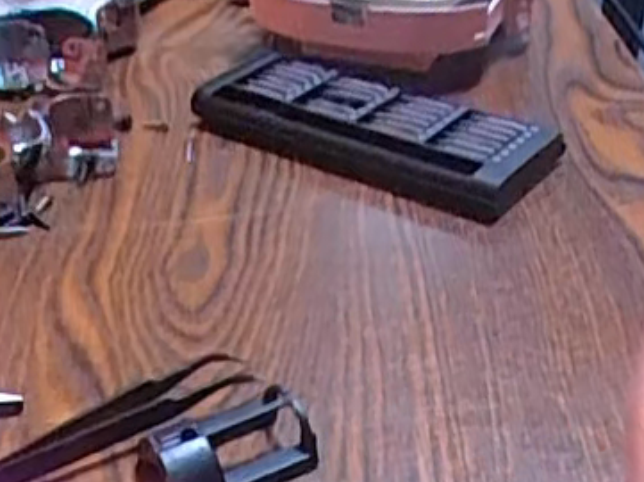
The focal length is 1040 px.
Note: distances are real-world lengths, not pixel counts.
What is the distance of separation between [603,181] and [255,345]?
0.582 ft

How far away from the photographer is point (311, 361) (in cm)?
34.0

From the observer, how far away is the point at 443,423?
0.311 meters

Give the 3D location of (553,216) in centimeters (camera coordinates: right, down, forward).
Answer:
(9.2, -0.9, 41.4)

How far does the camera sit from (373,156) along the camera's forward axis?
0.440 meters

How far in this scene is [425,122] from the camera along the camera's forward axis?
459 mm

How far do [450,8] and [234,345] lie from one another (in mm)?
237

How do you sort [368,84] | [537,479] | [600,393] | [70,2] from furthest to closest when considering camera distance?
1. [70,2]
2. [368,84]
3. [600,393]
4. [537,479]

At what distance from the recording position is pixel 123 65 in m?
0.548

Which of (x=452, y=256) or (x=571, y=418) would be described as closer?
(x=571, y=418)

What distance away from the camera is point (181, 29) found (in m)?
0.591

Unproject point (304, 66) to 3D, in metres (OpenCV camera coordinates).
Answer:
(-0.009, -0.084, 0.507)

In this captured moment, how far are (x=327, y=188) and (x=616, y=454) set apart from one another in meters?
0.185

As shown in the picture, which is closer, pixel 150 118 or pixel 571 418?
pixel 571 418

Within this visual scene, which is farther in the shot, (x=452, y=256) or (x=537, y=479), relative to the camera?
(x=452, y=256)

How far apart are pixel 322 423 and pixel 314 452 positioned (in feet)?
0.056

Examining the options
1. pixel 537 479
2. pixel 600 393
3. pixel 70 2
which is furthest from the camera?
pixel 70 2

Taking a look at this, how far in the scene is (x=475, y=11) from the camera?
510mm

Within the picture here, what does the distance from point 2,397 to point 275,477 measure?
0.088 meters

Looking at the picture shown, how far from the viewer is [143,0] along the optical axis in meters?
0.586

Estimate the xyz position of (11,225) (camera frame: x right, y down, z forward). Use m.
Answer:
(-0.121, -0.006, 0.404)

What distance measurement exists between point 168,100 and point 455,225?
17.8cm

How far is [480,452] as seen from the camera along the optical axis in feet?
0.989
